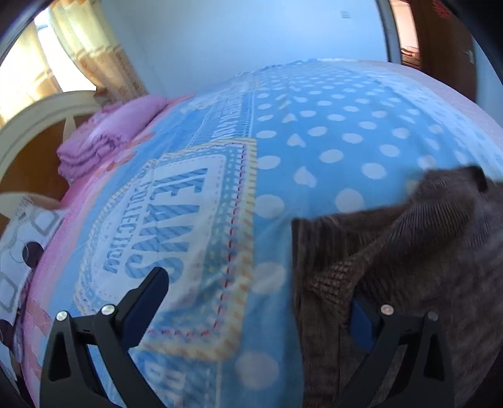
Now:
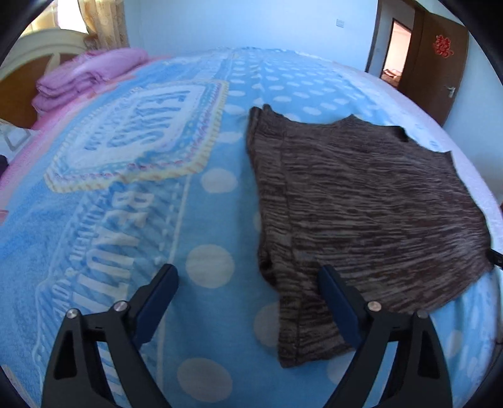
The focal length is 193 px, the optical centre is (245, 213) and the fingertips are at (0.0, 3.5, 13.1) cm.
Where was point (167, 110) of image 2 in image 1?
[184, 211]
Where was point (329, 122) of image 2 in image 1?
[401, 195]
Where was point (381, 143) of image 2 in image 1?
[470, 215]
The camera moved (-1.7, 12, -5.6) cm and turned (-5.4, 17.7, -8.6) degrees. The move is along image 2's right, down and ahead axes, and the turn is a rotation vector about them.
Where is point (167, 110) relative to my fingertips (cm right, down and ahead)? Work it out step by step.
Match in image 1: (184, 211)
Lens distortion: too large to triangulate
Estimated depth ≈ 24.5 cm
Right of the camera ≈ -11.9 cm
Down from the camera ≈ -15.7 cm
From the fingertips = (right, down, depth) − fingertips = (-11.9, -15.7, 24.5) − (0.0, 3.5, 13.1) = (-11.9, -19.2, 11.4) cm
Is that point where the fingertips would close? no
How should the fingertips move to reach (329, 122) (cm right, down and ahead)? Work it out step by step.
Match in image 1: (401, 195)
Lens distortion: too large to triangulate
Estimated depth ≈ 25.2 cm
Right of the camera ≈ 12.9 cm
Down from the camera ≈ -14.1 cm
From the fingertips = (right, down, depth) − fingertips = (12.9, -14.1, 25.2) − (0.0, 3.5, 13.1) = (12.9, -17.6, 12.1) cm
Is that point where the fingertips would close? no
